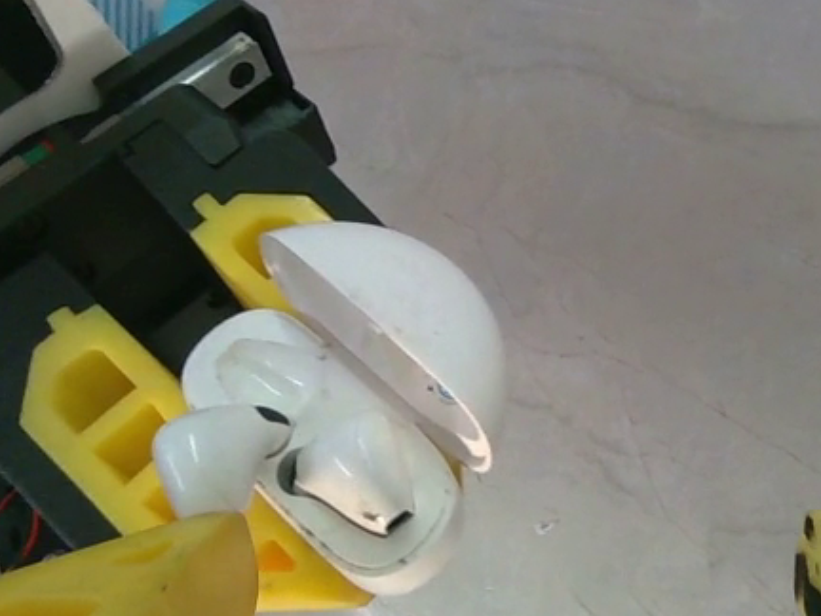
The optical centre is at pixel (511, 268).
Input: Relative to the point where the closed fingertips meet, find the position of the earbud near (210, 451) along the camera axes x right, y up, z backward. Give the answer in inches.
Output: (-1.6, 0.5, -0.1)
